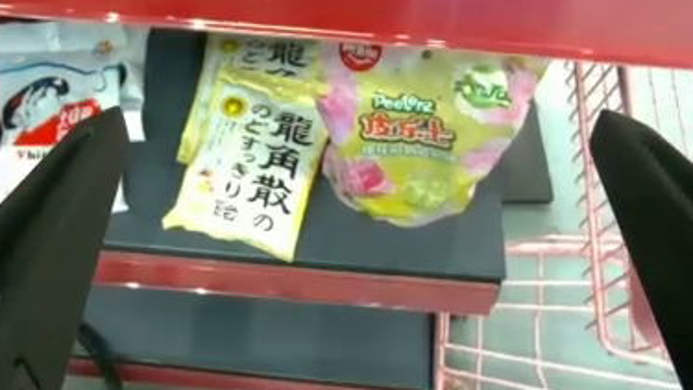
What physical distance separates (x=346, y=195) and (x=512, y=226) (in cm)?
66.3

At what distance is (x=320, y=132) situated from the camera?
0.62 meters

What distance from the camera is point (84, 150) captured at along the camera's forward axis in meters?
0.11

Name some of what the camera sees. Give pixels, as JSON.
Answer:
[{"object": "pink wire cart", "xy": [516, 370]}]

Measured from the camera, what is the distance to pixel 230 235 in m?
0.58

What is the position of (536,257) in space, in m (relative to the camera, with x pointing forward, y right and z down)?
(1.110, 0.334, 0.110)

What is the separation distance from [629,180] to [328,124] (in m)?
0.42

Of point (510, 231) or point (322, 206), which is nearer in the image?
point (322, 206)

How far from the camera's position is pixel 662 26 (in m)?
0.23

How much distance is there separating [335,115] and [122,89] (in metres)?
0.25

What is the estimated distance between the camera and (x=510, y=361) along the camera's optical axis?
1033 millimetres

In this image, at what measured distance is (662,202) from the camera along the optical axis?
10.7cm

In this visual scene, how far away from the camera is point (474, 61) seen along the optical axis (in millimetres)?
469

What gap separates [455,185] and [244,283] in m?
0.23

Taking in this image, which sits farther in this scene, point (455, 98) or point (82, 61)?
point (82, 61)

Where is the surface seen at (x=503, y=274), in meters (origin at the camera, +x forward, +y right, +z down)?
(0.611, 0.152, 0.077)

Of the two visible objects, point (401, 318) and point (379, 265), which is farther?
point (401, 318)

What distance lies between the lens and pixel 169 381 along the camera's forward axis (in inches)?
37.87
